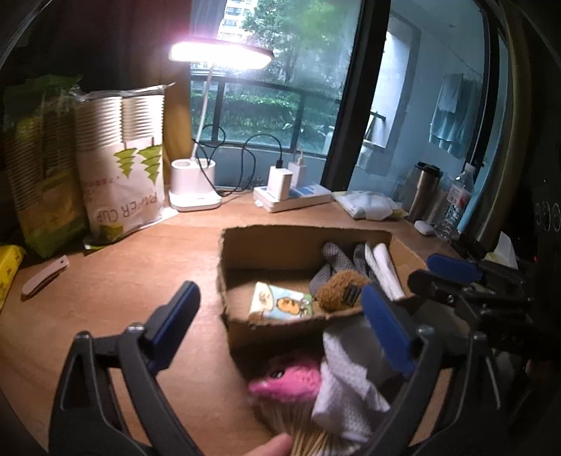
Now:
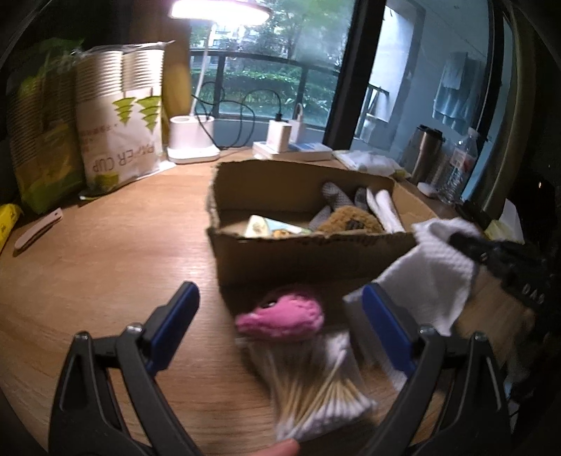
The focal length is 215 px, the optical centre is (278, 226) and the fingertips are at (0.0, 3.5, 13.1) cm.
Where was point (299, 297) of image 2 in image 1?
[302, 367]
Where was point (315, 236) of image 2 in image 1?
[316, 317]
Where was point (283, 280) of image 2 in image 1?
[285, 344]
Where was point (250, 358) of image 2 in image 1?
[260, 411]
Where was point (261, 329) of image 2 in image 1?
[271, 396]
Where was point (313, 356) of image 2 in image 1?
[313, 412]
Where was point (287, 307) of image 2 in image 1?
[293, 380]
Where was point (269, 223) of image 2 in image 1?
[273, 291]
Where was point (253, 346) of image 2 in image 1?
[264, 405]
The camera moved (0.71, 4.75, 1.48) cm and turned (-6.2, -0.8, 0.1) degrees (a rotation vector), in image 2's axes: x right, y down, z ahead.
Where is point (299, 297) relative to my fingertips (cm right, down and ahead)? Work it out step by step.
Same point in image 1: (302, 367)
Lens distortion: too large to triangulate
Depth: about 13.4 cm
Right of the camera: about 1.4 cm
Down from the camera: about 4.6 cm
From the fingertips = (right, down, depth) - fingertips = (1.4, 4.6, 13.4) - (0.0, 3.5, 13.1) = (1.4, 1.1, 0.3) cm
If I closed now, would that point be between the fingertips? maybe
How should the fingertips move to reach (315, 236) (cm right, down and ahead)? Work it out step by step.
Same point in image 1: (316, 317)
Lens distortion: too large to triangulate
Depth: about 14.6 cm
Right of the camera = (x - centre x) * depth / focal length = (315 - 278) * 14.6 / 215 = 2.5 cm
Down from the camera = (y - centre y) * depth / focal length = (236 - 226) * 14.6 / 215 = 0.7 cm
From the fingertips = (right, down, depth) - fingertips = (2.5, 0.7, 14.6) - (0.0, 3.5, 13.1) = (2.5, -2.8, 1.5) cm
If I closed now, would that point be between the fingertips? no
